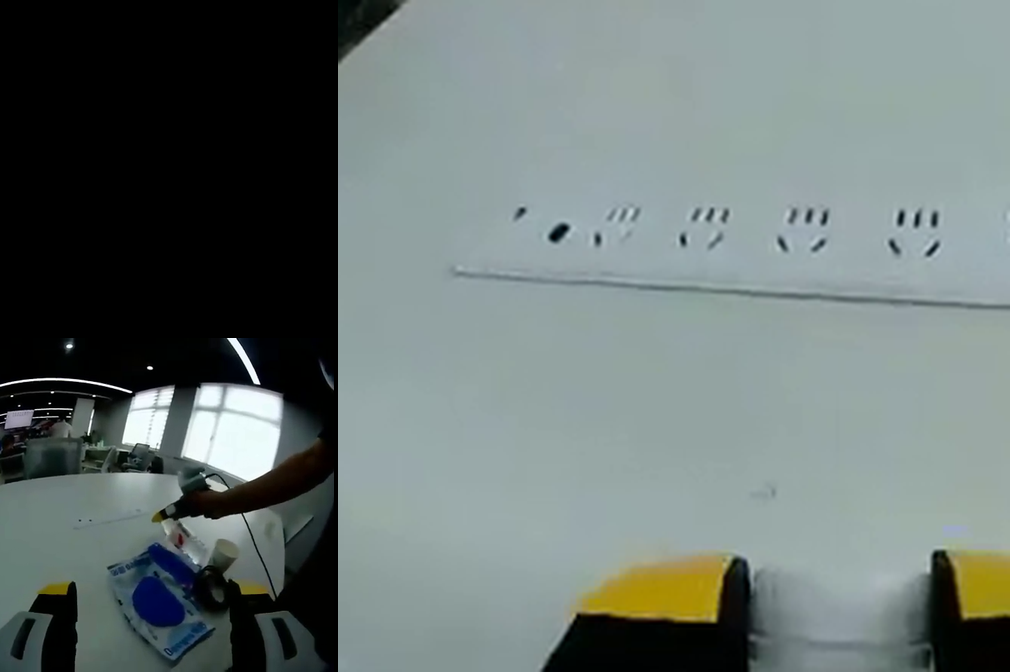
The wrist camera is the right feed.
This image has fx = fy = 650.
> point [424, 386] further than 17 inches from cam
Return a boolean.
false
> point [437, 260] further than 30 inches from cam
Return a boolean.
false
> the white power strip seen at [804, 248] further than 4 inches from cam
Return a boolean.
true
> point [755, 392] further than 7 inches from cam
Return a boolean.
true
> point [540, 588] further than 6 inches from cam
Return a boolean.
true
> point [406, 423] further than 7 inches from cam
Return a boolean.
true
